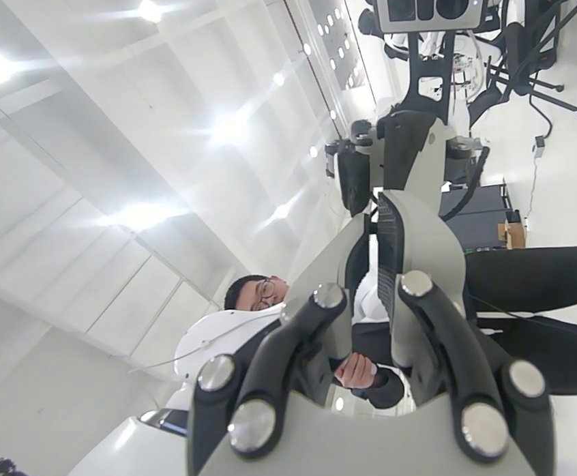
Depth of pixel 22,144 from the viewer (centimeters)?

approx. 340.7 centimeters

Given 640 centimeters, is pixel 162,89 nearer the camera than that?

yes

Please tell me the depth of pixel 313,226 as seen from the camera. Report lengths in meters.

approx. 6.142 meters

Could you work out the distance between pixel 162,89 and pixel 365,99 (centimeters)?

approx. 398.0 centimeters

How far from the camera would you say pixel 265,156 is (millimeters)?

approx. 5182 millimeters

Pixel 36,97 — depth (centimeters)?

approx. 340.1 centimeters

